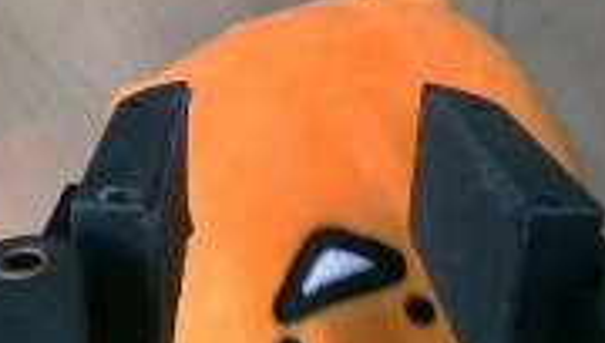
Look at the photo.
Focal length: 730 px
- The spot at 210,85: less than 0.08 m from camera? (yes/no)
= No
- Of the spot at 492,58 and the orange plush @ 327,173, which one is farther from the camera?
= spot at 492,58
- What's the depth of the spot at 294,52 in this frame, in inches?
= 6.9
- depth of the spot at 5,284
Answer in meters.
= 0.064
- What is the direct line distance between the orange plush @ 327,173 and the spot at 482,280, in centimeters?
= 7.1
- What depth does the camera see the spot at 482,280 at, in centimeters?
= 8.4
